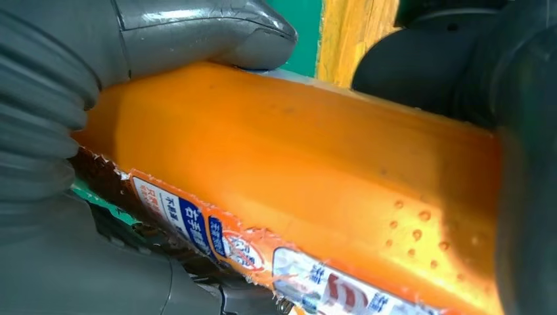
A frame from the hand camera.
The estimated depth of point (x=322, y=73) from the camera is fourteen inches.
